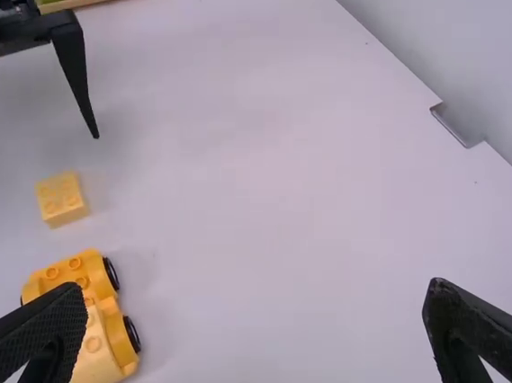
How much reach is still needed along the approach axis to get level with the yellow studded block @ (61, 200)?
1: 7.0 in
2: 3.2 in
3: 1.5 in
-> 1: 7.0 in
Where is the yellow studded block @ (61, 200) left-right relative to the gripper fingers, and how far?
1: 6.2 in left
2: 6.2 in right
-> 1: 6.2 in left
